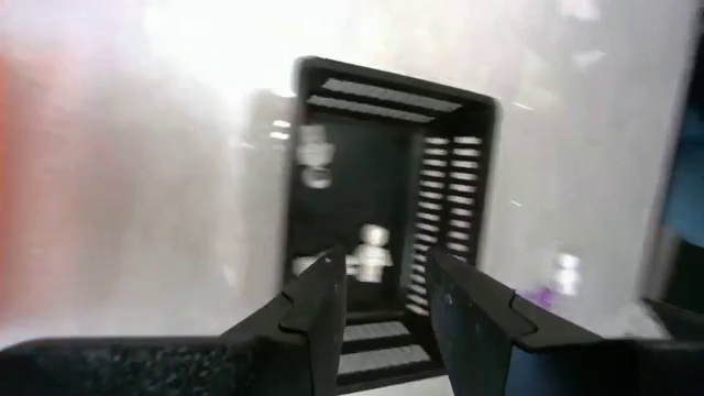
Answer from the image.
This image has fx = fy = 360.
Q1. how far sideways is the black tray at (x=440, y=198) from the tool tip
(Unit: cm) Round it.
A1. 4 centimetres right.

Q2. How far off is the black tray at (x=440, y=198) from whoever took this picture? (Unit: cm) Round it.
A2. Approx. 22 centimetres.

